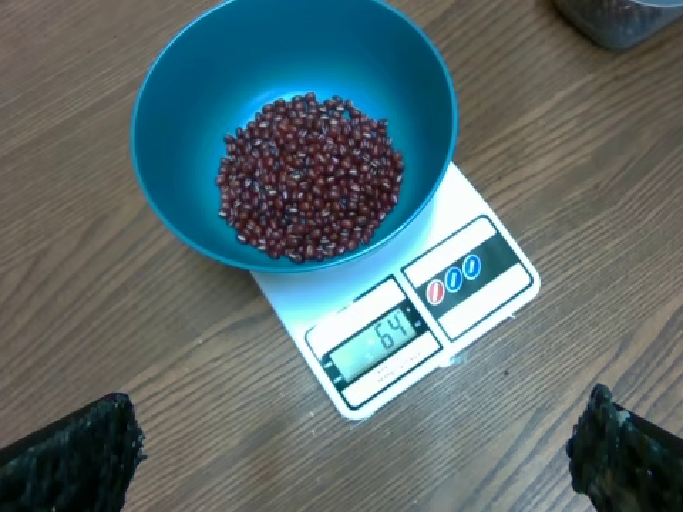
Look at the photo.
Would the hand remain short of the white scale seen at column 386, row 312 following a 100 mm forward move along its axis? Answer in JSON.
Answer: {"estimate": true}
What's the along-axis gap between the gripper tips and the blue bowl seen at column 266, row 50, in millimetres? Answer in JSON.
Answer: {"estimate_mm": 244}
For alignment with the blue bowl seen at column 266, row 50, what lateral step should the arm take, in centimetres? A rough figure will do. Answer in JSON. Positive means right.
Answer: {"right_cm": -6}
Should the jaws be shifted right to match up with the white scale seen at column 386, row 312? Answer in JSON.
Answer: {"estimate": true}
